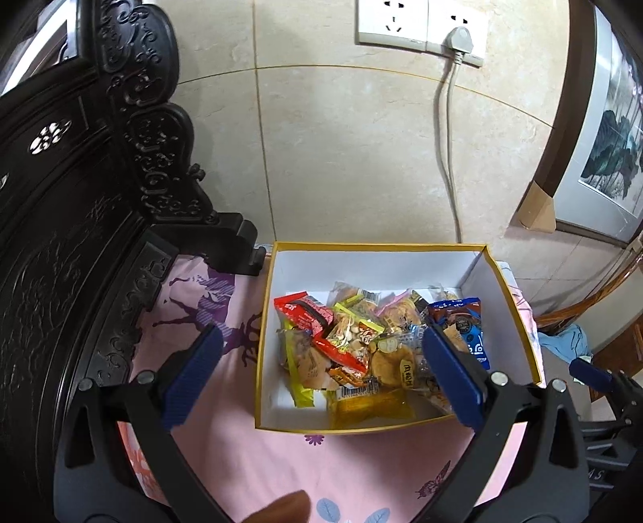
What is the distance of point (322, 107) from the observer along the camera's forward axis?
290mm

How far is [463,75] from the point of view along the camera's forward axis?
0.731 feet

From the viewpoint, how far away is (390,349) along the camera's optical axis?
0.27 metres

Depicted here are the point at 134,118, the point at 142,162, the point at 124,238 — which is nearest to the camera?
the point at 134,118

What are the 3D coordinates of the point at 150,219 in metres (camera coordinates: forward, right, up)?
(0.346, -0.291, 0.063)

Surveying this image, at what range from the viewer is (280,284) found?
34.5 centimetres

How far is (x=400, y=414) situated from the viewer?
0.26 m

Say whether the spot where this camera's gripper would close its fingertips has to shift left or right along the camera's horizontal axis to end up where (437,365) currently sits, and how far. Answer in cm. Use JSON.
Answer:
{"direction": "right", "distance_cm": 5.3}

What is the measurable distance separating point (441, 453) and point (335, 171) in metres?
0.45

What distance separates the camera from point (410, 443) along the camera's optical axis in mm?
244

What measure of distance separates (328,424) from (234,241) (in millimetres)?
297

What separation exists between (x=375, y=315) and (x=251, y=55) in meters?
0.40

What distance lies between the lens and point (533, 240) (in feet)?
1.36

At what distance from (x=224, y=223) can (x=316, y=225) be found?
167 mm

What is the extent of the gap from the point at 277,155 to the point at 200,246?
0.644ft

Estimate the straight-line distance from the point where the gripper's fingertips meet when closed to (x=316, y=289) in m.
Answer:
0.27

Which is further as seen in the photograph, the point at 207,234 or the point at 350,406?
the point at 207,234

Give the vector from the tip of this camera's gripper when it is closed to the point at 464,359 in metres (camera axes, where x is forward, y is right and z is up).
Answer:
(-0.052, 0.057, -0.006)

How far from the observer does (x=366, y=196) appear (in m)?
0.39

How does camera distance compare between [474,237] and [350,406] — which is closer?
[350,406]

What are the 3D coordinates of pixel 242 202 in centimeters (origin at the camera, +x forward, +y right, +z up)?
(42.0, -14.1, 9.6)

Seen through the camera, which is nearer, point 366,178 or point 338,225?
point 366,178

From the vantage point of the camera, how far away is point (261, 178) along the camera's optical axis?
38.0cm

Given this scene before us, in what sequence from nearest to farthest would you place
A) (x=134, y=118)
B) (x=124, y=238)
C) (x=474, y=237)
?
(x=134, y=118)
(x=124, y=238)
(x=474, y=237)

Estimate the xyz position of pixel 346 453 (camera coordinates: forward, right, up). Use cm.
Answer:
(24.1, 3.2, -25.2)

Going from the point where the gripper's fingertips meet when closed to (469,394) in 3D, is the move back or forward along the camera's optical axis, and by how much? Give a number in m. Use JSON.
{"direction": "back", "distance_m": 0.066}

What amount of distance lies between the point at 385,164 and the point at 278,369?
1.067ft
